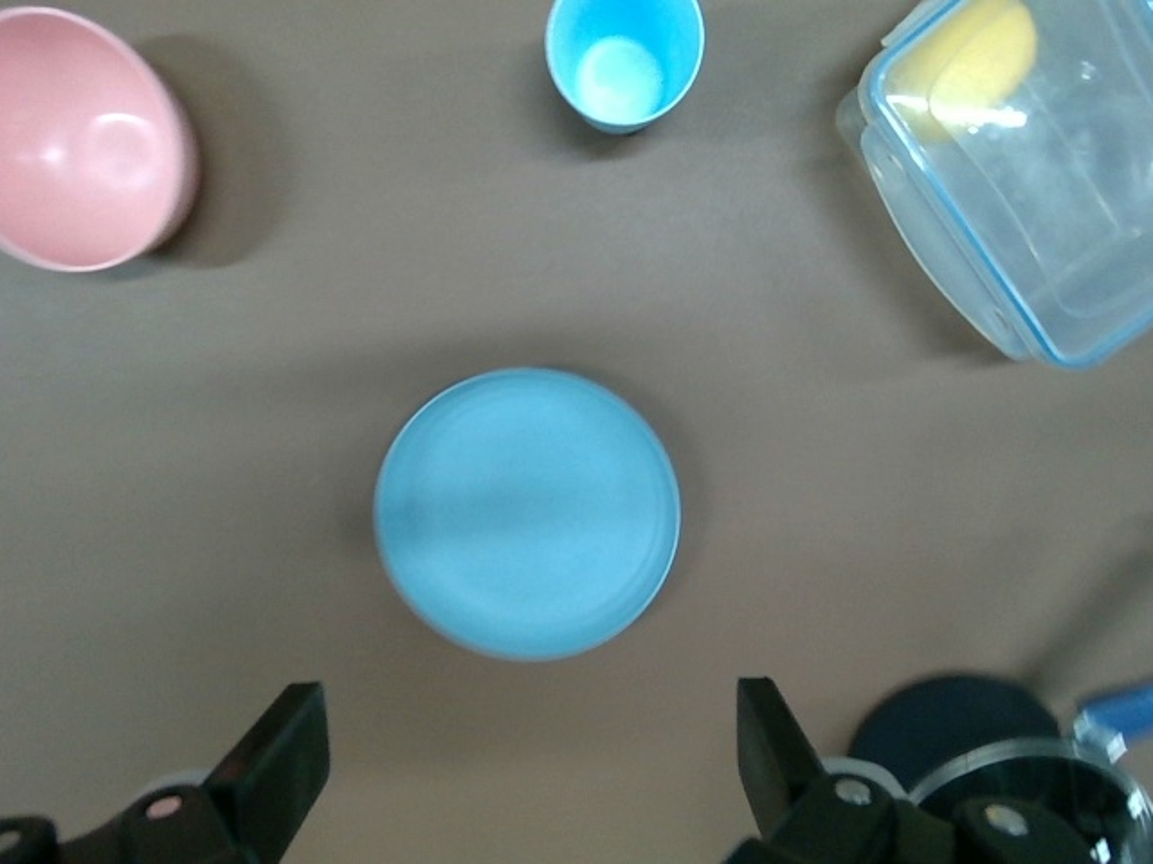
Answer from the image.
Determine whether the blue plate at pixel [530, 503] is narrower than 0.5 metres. Yes.
